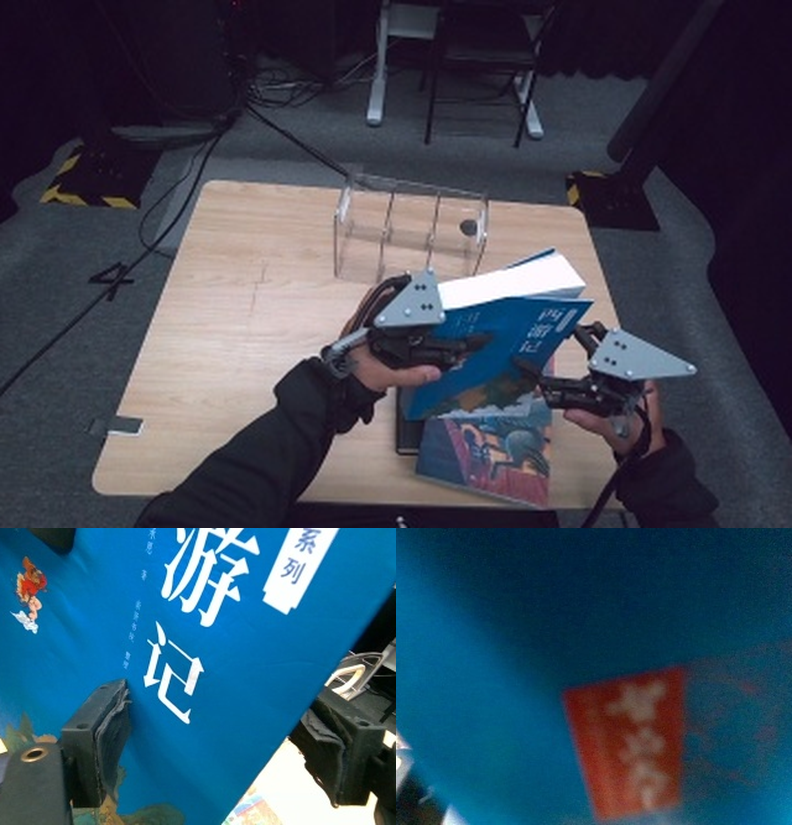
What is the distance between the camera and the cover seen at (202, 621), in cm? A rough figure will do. ~8cm
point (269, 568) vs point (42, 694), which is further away point (42, 694)
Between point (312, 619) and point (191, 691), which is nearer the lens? point (312, 619)
